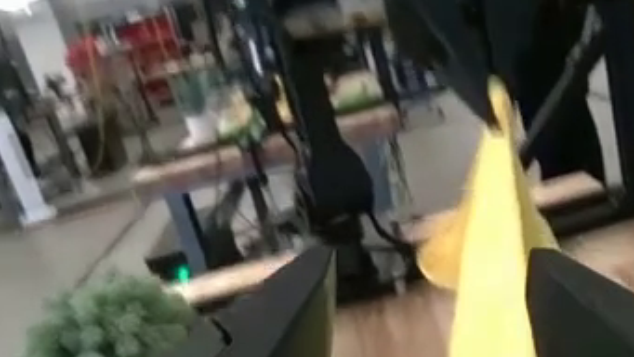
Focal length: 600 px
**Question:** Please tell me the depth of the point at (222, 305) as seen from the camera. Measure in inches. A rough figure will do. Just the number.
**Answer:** 29

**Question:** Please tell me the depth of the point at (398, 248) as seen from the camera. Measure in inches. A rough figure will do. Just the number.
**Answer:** 27

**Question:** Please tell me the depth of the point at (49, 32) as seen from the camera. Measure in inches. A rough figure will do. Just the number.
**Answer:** 176

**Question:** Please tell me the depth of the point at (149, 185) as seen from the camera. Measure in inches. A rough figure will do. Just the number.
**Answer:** 64

